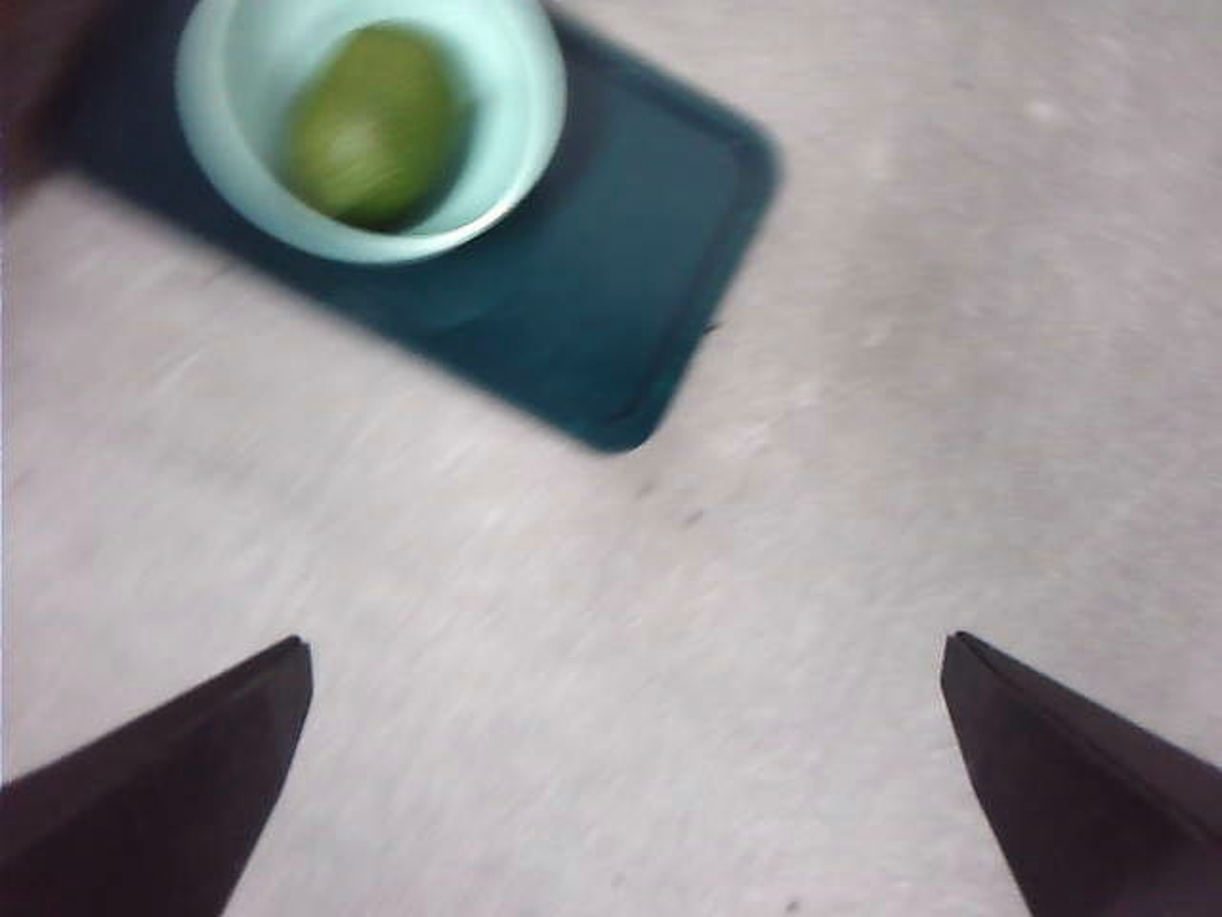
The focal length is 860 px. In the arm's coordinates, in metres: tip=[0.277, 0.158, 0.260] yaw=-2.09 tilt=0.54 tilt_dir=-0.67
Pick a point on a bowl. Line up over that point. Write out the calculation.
Bowl: pixel (518, 94)
Spot straight below the gripper: (572, 617)
Error right in the picture: about -0.027 m
Error up in the picture: about 0.196 m
Picture right, in the arm's axes = (cos(yaw), sin(yaw)) = (cos(-2.09), sin(-2.09)) = (-0.496, -0.868)
Picture up, in the arm's axes = (-sin(yaw), cos(yaw)) = (0.868, -0.496)
Move = error right * picture right + error up * picture up = -0.027 * (-0.496, -0.868) + 0.196 * (0.868, -0.496) = (0.184, -0.074) m
Goal = tip + move = (0.277, 0.158) + (0.184, -0.074) = (0.461, 0.084) m
Length of the move = sqrt(0.184^2 + (-0.074)^2) = 0.198 m
Already lined up (within 0.02 m)? 0.198 >= 0.02, so no
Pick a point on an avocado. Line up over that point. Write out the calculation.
Avocado: pixel (371, 123)
Spot straight below the gripper: (572, 617)
Error right in the picture: about -0.078 m
Error up in the picture: about 0.175 m
Picture right, in the arm's axes = (cos(yaw), sin(yaw)) = (cos(-2.09), sin(-2.09)) = (-0.496, -0.868)
Picture up, in the arm's axes = (-sin(yaw), cos(yaw)) = (0.868, -0.496)
Move = error right * picture right + error up * picture up = -0.078 * (-0.496, -0.868) + 0.175 * (0.868, -0.496) = (0.191, -0.019) m
Goal = tip + move = (0.277, 0.158) + (0.191, -0.019) = (0.468, 0.139) m
Length of the move = sqrt(0.191^2 + (-0.019)^2) = 0.192 m
Already lined up (within 0.02 m)? 0.192 >= 0.02, so no
